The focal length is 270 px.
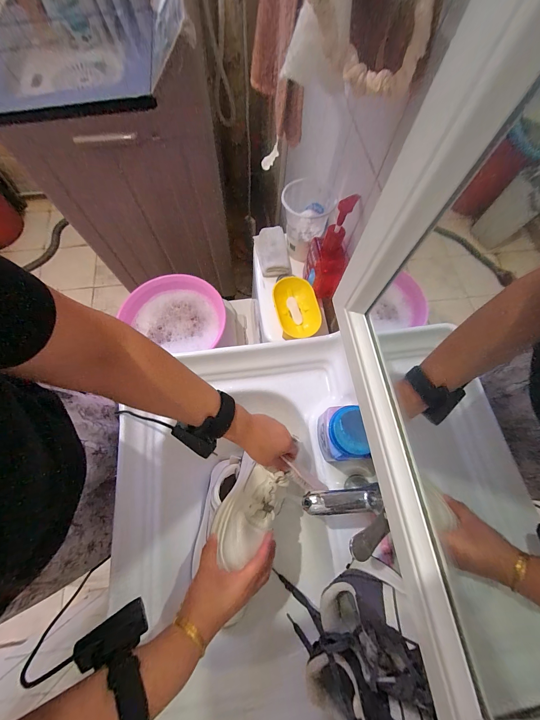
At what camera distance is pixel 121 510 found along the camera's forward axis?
1.502 feet

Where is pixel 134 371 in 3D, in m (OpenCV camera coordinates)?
(-0.154, 0.013, 0.305)

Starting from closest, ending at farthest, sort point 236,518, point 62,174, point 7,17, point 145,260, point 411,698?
1. point 411,698
2. point 236,518
3. point 62,174
4. point 145,260
5. point 7,17

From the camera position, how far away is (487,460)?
54.4cm

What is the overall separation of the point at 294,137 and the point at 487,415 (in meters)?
0.600

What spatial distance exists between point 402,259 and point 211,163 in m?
0.965

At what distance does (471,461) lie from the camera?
562 millimetres

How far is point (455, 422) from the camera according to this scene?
0.580 meters

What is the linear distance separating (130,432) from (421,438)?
0.623 m

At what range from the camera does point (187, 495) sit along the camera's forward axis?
56.5 centimetres

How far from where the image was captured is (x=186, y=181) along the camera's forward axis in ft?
3.086

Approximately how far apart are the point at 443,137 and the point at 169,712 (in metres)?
0.710

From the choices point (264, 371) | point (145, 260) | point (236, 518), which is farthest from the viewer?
point (145, 260)

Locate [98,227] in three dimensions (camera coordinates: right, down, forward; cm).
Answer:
(-60.9, -47.1, 95.3)

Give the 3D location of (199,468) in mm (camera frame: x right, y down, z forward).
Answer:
(-160, 245, 603)

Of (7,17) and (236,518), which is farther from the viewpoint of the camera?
(7,17)

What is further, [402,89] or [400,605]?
[400,605]

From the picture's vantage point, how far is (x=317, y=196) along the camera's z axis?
2.133 feet

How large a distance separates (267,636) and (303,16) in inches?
28.96

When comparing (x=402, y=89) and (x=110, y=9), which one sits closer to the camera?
(x=402, y=89)

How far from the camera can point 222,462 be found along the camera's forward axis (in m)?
0.610

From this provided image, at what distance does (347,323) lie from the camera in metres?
0.269

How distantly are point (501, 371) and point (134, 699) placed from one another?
74.2cm
